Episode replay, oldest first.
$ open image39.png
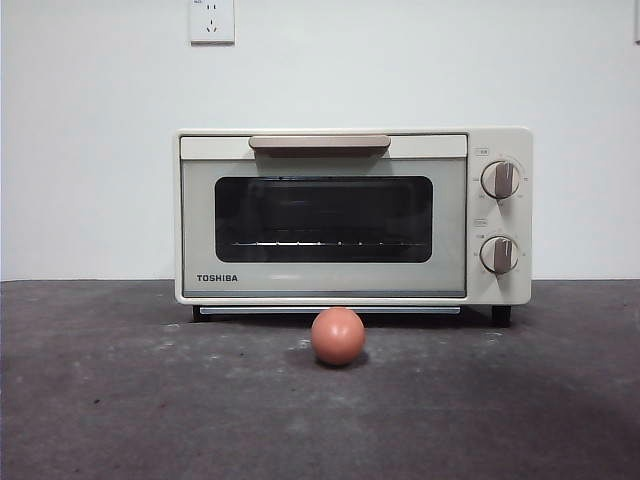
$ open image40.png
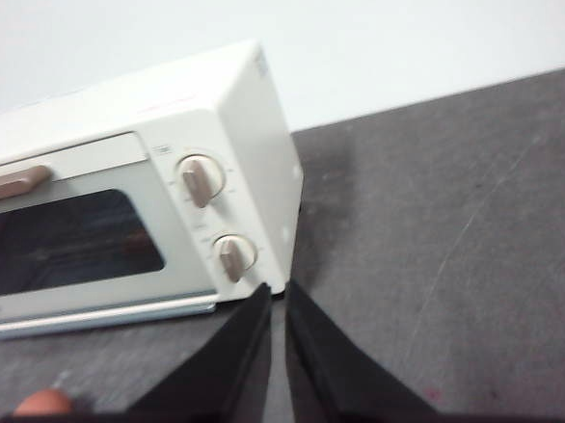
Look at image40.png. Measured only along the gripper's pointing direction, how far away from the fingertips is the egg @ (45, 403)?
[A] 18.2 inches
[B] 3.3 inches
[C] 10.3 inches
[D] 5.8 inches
D
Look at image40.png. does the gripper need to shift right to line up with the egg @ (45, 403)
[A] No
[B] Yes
A
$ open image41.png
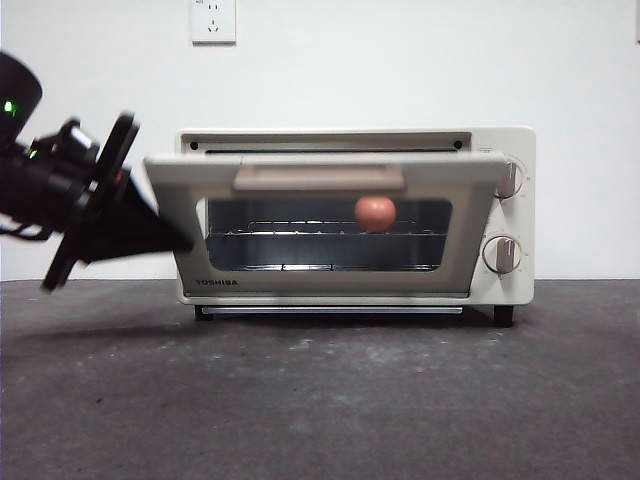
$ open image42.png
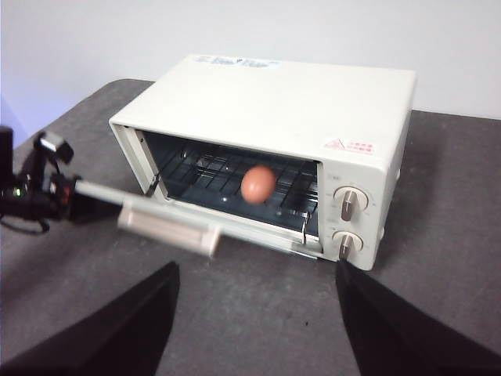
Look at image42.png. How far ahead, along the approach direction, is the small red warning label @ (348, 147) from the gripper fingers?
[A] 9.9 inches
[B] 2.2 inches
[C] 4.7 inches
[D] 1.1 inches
A
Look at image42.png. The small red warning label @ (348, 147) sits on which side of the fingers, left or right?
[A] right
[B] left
A
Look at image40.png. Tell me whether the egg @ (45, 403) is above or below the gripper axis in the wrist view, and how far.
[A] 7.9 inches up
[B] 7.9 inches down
B
